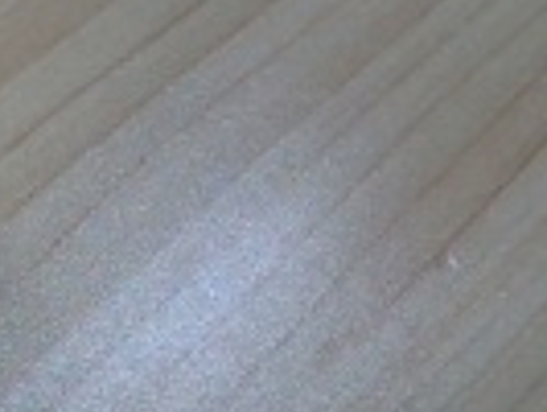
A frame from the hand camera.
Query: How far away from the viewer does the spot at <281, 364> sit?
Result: The camera is 9.9 cm from the spot at <281, 364>.
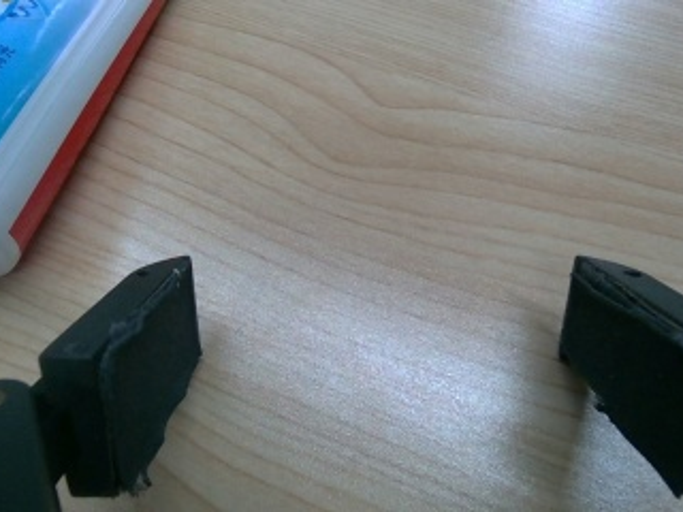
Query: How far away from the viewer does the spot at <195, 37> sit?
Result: The camera is 15.4 cm from the spot at <195, 37>.
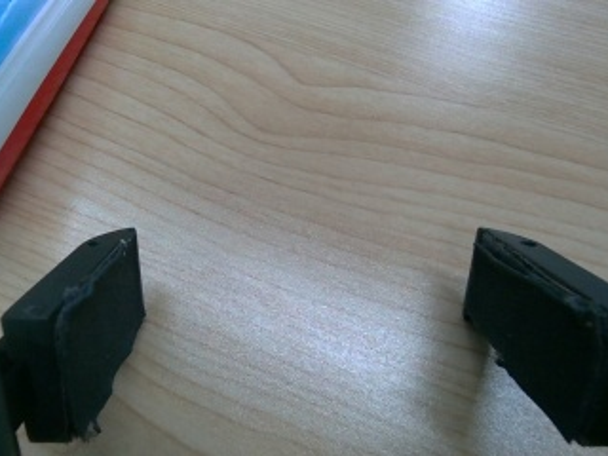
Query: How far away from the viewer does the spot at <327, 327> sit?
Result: The camera is 10.3 cm from the spot at <327, 327>.
